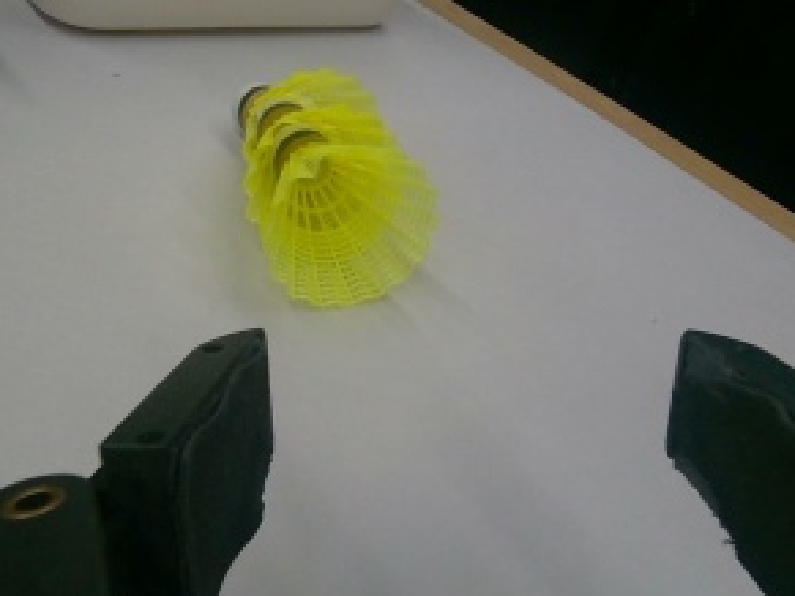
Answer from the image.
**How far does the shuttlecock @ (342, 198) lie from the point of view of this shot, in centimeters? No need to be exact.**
23

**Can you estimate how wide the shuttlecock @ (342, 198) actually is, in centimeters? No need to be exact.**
6

